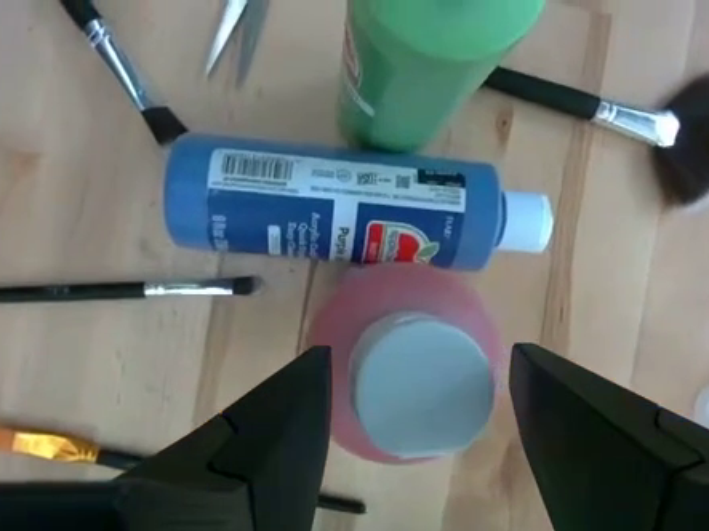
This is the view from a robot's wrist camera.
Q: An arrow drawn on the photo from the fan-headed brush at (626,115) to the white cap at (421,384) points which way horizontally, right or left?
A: left
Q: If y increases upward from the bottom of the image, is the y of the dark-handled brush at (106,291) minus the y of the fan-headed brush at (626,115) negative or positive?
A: negative
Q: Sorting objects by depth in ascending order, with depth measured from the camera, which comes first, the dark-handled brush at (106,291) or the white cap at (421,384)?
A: the white cap
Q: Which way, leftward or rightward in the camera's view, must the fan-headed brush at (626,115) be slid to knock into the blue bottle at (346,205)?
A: leftward
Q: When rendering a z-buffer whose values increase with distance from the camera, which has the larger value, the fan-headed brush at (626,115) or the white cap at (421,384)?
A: the fan-headed brush
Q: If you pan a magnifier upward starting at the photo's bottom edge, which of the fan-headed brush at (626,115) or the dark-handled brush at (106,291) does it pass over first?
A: the dark-handled brush
